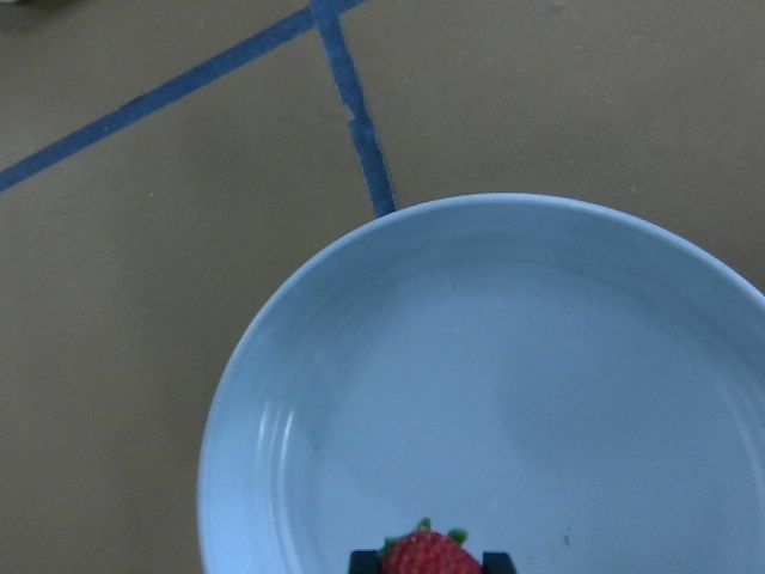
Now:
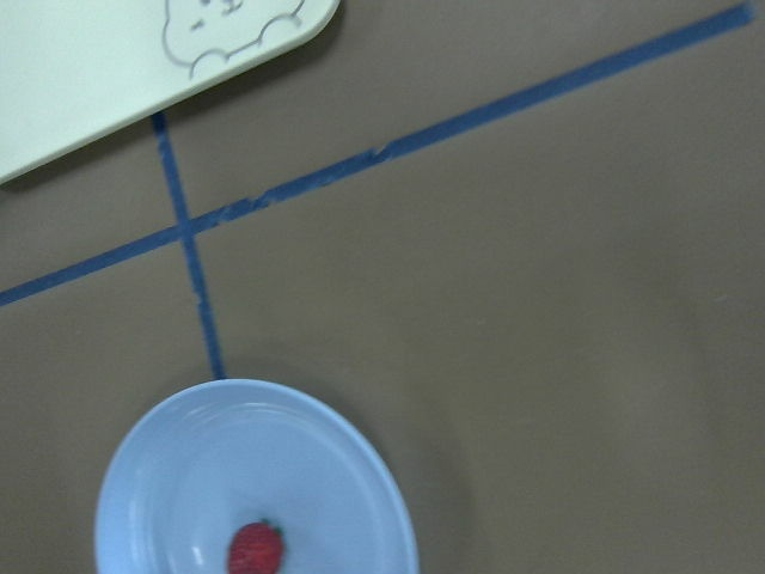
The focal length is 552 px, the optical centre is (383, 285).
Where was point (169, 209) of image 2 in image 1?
out of view
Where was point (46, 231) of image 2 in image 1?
[158, 19]
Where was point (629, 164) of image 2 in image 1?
out of view
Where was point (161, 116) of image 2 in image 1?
out of view
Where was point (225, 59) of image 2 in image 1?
out of view
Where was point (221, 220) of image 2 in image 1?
out of view
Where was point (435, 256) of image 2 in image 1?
out of view
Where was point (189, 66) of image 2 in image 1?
out of view
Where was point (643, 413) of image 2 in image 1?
out of view
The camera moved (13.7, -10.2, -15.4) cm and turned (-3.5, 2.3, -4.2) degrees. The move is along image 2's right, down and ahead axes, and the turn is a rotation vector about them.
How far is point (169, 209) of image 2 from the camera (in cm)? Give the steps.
In image 1: out of view, so can't triangulate
Estimated depth ≈ 35.9 cm
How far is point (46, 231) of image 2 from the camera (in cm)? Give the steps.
In image 1: (158, 19)
Lens distortion: small
With the camera's turn undone = (158, 19) rotated by (3.5, -2.3, 4.2) degrees = (146, -47)
Shift in y = -47 - 231 = -278 px
Pixels from centre = -47 - 285 = -332 px
Depth = (focal length · move down - pixels from centre · move ahead) / shift = (552 · (-10.2) - (-332) · (-15.4)) / (-278) = (-5630.4 - 5112.8) / (-278) = -10743.2 / (-278) = 38.6 cm
